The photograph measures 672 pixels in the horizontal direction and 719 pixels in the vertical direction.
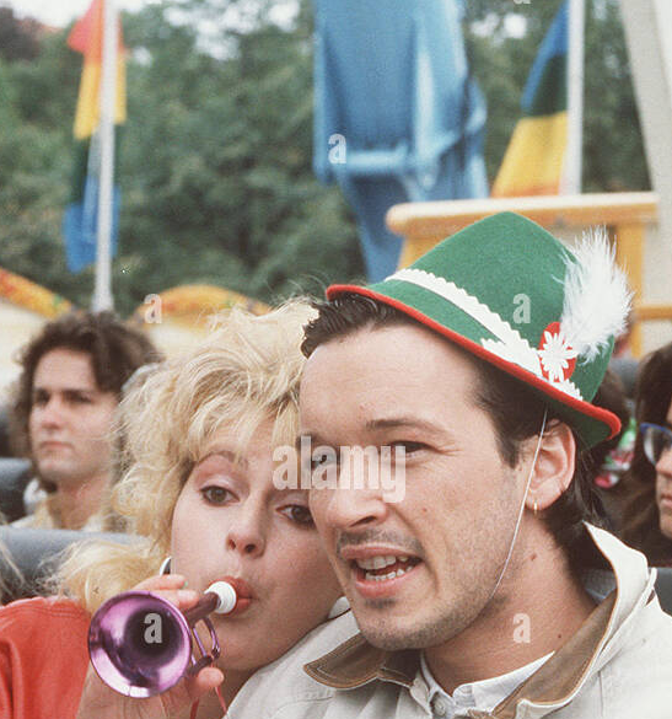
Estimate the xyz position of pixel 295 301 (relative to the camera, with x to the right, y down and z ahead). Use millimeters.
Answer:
(-42, -59, 1958)

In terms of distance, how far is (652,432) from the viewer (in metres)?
3.14

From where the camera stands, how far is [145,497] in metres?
1.85

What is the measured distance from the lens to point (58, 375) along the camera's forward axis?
4.00m

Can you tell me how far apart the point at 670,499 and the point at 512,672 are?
154cm

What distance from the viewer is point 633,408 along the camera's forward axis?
11.9ft

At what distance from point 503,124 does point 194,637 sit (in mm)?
28328

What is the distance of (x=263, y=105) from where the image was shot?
2669cm

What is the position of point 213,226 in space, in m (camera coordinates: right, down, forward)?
(-1.73, -1.86, 26.78)

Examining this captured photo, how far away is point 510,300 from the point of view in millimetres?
1543

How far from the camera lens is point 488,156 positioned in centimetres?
2912

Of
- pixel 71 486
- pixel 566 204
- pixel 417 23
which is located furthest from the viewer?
pixel 566 204

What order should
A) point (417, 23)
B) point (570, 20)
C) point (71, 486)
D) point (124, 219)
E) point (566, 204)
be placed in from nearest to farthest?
point (71, 486) → point (417, 23) → point (566, 204) → point (570, 20) → point (124, 219)

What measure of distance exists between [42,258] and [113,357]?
20.8 meters

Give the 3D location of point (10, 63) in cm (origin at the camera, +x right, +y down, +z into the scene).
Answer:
(-456, -413, 2684)

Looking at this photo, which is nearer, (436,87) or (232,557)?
(232,557)

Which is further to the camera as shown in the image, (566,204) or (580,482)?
(566,204)

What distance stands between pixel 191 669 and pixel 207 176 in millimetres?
24957

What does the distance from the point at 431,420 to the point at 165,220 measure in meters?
25.3

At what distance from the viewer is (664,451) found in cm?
311

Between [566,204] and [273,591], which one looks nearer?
[273,591]

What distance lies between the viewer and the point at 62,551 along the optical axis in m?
2.51

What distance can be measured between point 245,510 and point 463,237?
1.06 feet
